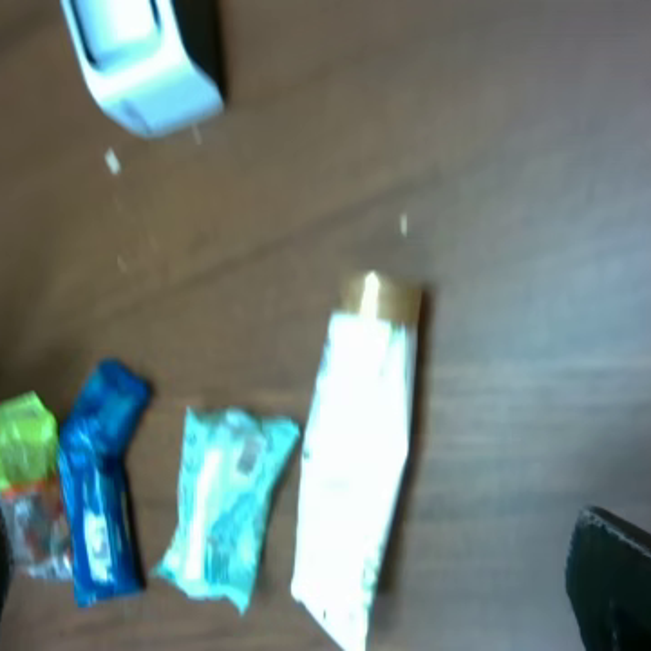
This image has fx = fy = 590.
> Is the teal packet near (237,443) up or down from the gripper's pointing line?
down
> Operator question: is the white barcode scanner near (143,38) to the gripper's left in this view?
Yep
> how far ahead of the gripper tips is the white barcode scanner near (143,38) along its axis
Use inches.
14.5
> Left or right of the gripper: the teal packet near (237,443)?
left
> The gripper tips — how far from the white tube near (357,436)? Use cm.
23.8
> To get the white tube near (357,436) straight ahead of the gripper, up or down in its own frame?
down
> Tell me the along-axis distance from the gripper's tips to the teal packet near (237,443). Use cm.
24.0
